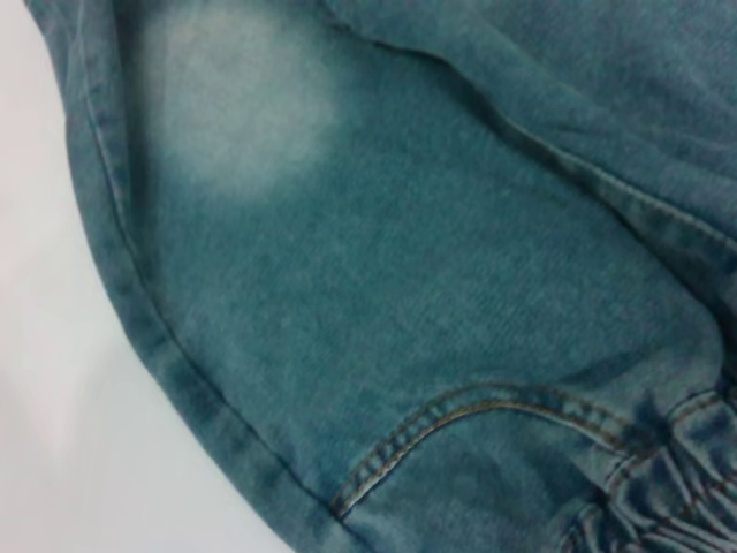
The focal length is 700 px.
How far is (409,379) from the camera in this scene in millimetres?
266

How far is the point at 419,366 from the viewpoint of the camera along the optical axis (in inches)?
10.46

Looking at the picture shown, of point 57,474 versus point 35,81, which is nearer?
point 57,474

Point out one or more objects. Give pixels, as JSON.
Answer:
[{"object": "waist", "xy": [662, 490]}]

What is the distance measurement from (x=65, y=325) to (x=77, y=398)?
0.135ft

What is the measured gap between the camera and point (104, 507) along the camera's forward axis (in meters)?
0.30

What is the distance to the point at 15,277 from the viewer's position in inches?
14.80

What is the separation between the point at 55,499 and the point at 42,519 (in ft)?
0.03

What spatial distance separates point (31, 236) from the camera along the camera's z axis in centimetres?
38.5

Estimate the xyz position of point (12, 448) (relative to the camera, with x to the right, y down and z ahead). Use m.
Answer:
(-0.172, 0.080, 0.332)

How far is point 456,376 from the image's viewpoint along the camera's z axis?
26.1cm

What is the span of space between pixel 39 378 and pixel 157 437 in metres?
0.08

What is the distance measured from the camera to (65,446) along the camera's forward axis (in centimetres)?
32.2

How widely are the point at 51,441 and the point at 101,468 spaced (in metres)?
0.03

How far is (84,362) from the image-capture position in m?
0.34

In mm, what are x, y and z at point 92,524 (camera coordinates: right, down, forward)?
(-122, 106, 302)

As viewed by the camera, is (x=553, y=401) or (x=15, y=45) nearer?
(x=553, y=401)
